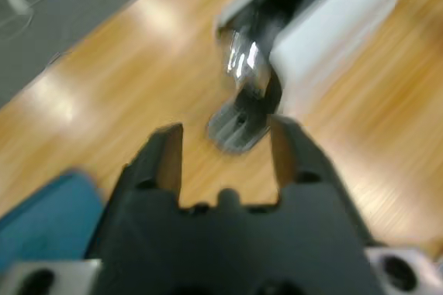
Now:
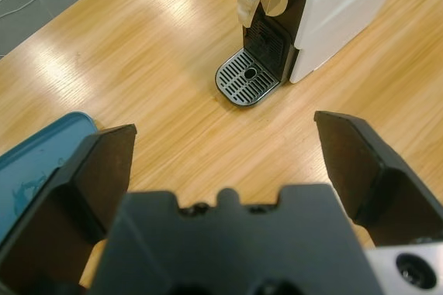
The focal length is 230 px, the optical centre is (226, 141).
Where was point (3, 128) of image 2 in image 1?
[4, 185]
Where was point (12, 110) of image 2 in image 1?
[11, 166]
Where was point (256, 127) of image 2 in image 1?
[252, 172]
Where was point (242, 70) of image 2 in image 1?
[234, 118]
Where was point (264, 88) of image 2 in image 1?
[257, 135]
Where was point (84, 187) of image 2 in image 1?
on the gripper
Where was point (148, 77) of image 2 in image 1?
[143, 126]
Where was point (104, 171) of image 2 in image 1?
on the gripper
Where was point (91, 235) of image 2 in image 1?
on the gripper
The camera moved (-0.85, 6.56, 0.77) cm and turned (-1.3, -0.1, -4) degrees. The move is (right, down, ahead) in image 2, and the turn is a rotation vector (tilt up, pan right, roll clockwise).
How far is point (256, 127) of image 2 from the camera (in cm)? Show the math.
In image 1: (252, 172)
Lens distortion: small
With the camera's turn undone = (252, 172) rotated by (1.3, 0.1, 4) degrees = (250, 168)
Parallax in y = 168 − 127 = 41 px
Pixels from centre = 168 − 141 = 27 px
Depth = (focal length × move down − pixels from centre × move ahead) ÷ parallax = (230 × 6.56 − 27 × 0.77) ÷ 41 = (1508.8 − 20.79) ÷ 41 = 1488.01 ÷ 41 = 36.3 cm
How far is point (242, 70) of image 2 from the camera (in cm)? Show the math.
In image 1: (234, 118)
Lens distortion: small
With the camera's turn undone = (234, 118) rotated by (1.3, 0.1, 4) degrees = (236, 113)
Parallax in y = 113 − 70 = 43 px
Pixels from centre = 113 − 141 = -28 px
Depth = (focal length × move down − pixels from centre × move ahead) ÷ parallax = (230 × 6.56 − (-28) × 0.77) ÷ 43 = (1508.8 − (-21.56)) ÷ 43 = 1530.36 ÷ 43 = 35.6 cm
